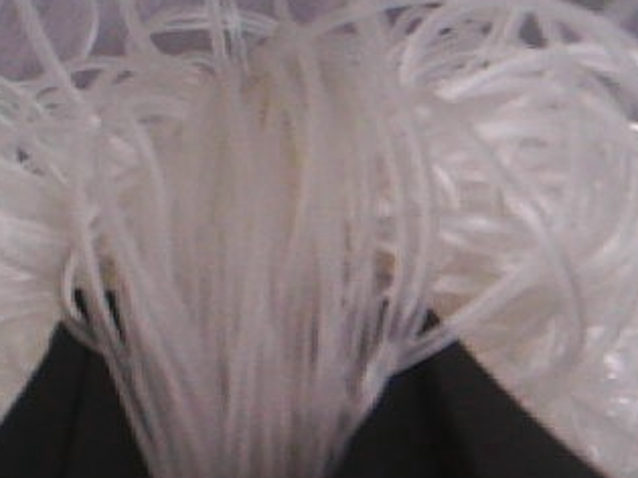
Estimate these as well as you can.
How far off is the surface at x=628, y=134 from the surface at x=242, y=207 (cm)? Answer in JSON. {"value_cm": 7.6}
Which of the two, the surface at x=140, y=134 or the surface at x=578, y=250, is further from the camera? Answer in JSON. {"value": "surface at x=578, y=250"}
In this picture, how far from the camera is the surface at x=80, y=351 (cm)? Answer in JSON. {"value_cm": 10.1}
Say the depth of the surface at x=242, y=207. Answer in cm. Answer in JSON. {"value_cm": 10.3}
depth of the surface at x=628, y=134
Answer in cm. Answer in JSON. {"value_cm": 15.4}
The surface at x=555, y=312 is how far from the surface at x=140, y=134 (cm)? Answer in JSON. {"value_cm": 6.0}
From this vantage point, how far off is the surface at x=112, y=452 (cm)? Answer in JSON. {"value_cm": 8.6}
At what distance from the camera does the surface at x=555, y=312 appear (cm)? Answer in JSON. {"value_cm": 13.4}
